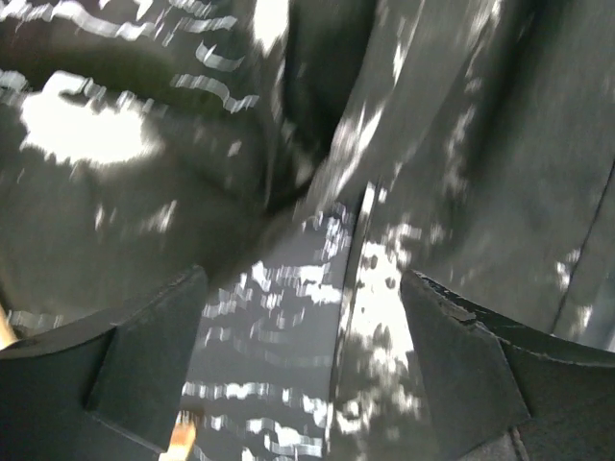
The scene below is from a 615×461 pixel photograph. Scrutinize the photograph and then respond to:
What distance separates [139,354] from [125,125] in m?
0.199

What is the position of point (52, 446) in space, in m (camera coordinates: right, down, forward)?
(-0.045, 0.038, 0.066)

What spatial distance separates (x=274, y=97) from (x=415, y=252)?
136 mm

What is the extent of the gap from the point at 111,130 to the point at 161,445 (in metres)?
0.210

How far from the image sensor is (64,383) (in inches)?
2.60

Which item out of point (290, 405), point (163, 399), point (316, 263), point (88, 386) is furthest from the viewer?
point (290, 405)

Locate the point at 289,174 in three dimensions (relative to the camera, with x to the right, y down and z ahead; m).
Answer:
(-0.013, -0.039, 0.245)

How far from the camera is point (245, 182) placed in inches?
9.83

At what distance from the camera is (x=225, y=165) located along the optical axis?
0.247m

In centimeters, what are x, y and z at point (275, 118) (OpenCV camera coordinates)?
(-2.1, -7.2, 23.4)

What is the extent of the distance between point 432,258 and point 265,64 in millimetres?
165

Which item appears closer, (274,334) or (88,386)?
(88,386)

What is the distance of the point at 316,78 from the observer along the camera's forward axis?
0.733ft

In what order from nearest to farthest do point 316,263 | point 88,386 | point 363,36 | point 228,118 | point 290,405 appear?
point 88,386
point 363,36
point 228,118
point 316,263
point 290,405

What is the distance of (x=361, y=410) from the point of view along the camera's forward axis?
0.997 ft

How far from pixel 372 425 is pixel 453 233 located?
176 millimetres

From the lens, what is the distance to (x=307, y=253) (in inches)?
10.32

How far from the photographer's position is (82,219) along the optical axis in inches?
10.69

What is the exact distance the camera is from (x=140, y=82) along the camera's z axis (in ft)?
0.771

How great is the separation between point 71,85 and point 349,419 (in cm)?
31.9

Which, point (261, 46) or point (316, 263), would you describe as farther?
point (316, 263)

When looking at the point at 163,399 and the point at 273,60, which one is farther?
the point at 273,60

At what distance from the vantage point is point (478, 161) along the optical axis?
0.756 ft
